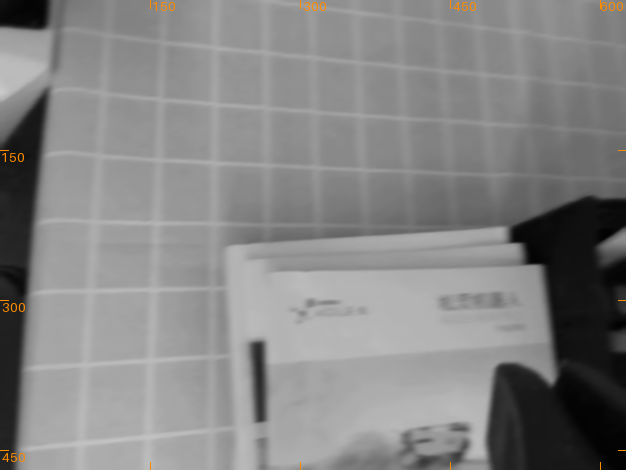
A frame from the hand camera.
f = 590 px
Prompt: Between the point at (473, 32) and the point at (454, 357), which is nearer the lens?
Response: The point at (454, 357).

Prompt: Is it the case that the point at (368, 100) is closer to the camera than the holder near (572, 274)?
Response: No.

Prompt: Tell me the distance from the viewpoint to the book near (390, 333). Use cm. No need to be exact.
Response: 41 centimeters.

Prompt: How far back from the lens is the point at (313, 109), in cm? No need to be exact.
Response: 50 centimeters.

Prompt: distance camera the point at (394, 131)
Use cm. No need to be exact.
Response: 51 centimeters.

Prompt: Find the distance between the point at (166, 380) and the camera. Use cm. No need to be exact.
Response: 42 centimeters.

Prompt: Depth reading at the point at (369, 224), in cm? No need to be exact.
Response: 48 centimeters.

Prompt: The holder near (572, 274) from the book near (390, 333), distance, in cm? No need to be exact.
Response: 14 centimeters.

